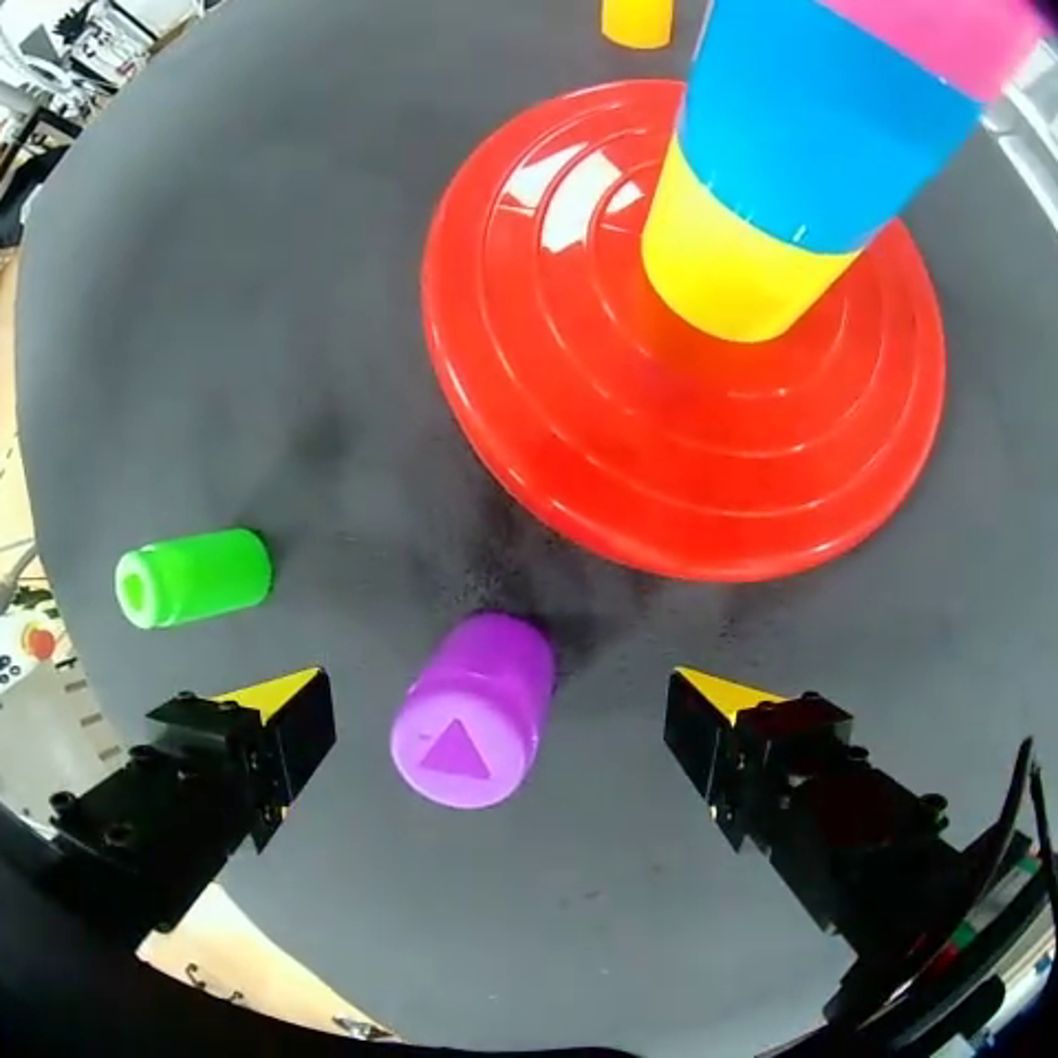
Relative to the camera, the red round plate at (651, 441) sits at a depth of 10 cm.
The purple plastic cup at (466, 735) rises 5 cm from the tabletop.
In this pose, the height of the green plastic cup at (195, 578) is 5 cm.
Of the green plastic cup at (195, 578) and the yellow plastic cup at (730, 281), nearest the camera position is the yellow plastic cup.
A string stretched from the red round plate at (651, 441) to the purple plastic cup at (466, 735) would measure 8 cm.
